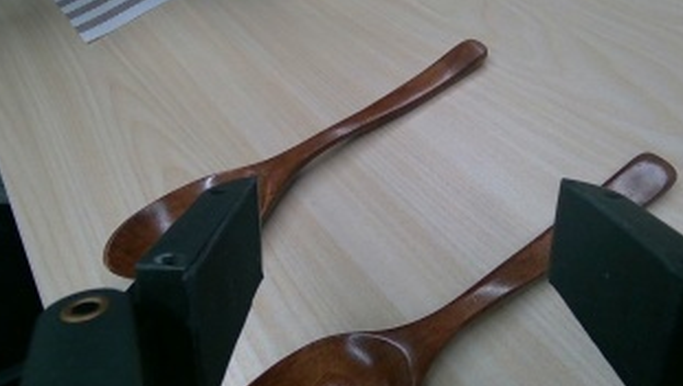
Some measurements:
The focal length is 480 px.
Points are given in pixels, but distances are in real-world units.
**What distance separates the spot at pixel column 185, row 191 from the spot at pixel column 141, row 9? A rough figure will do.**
18 cm.

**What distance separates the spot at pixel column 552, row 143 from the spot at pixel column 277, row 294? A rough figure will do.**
12 cm.

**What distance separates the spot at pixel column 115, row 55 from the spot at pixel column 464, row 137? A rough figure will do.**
21 cm.

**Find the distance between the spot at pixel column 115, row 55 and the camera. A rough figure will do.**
28 cm.

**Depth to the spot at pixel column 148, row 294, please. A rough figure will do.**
7 cm.

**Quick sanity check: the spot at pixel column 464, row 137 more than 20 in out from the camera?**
Nope.

